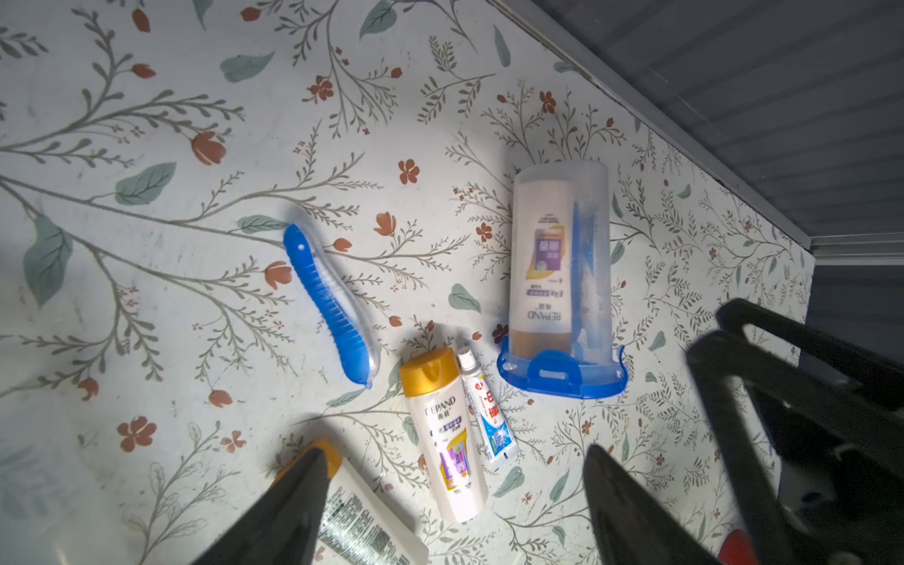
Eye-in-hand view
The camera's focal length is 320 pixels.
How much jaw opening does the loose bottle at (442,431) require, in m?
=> About 0.04 m
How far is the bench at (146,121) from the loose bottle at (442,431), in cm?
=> About 24 cm
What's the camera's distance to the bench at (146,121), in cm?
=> About 17 cm
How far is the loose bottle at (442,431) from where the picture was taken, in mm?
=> About 220 mm
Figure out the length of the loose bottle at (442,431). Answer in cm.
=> About 12 cm
